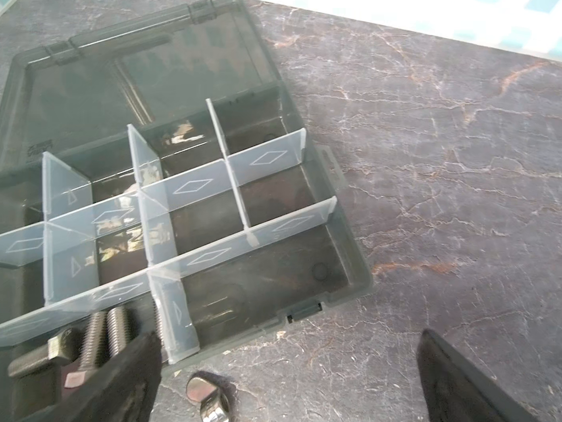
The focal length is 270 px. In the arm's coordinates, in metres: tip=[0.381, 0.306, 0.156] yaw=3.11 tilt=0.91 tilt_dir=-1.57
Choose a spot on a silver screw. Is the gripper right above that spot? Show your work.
Silver screw: at (119, 333)
Going straight down, the gripper lands at: (294, 340)
Offset right in the image ≈ -0.139 m
Offset up in the image ≈ 0.007 m
Image right, in the arm's axes = (cos(yaw), sin(yaw)) = (cos(3.11), sin(3.11)) = (-1.000, 0.032)
Image up, in the arm's axes = (-sin(yaw), cos(yaw)) = (-0.032, -1.000)
Move = offset right · image right + offset up · image up = -0.139 · (-1.000, 0.032) + 0.007 · (-0.032, -1.000) = (0.139, -0.011) m
Goal = tip + move = (0.381, 0.306) + (0.139, -0.011) = (0.520, 0.295) m
Length of the move = √(0.139² + (-0.011)²) = 0.139 m
Lined up (within 0.02 m)? 0.139 ≥ 0.02, so no
